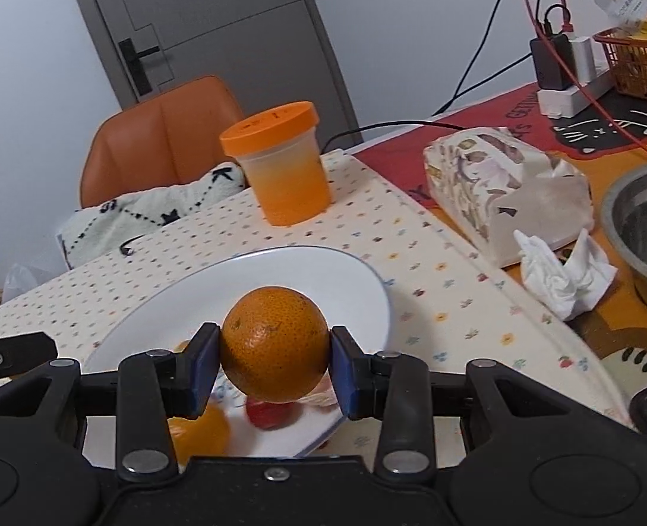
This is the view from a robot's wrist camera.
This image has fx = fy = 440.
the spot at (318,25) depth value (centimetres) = 162
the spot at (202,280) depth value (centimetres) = 33
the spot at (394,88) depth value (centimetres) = 137
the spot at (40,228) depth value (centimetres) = 157
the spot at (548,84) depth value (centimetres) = 47
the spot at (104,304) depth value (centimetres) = 43
